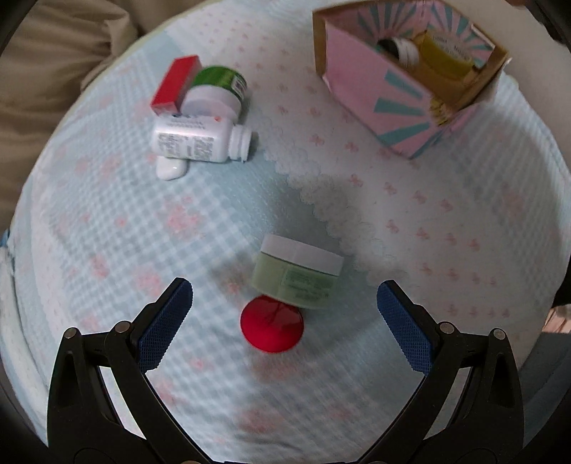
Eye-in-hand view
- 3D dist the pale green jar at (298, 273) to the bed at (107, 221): 27 cm.
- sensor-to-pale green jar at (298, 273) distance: 15 cm.
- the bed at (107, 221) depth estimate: 23 cm.
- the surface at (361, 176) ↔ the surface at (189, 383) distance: 29 cm.
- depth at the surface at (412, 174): 20 cm.
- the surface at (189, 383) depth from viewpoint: 18 cm.
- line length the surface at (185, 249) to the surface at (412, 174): 25 cm.
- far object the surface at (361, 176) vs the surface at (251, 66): The surface at (251, 66).
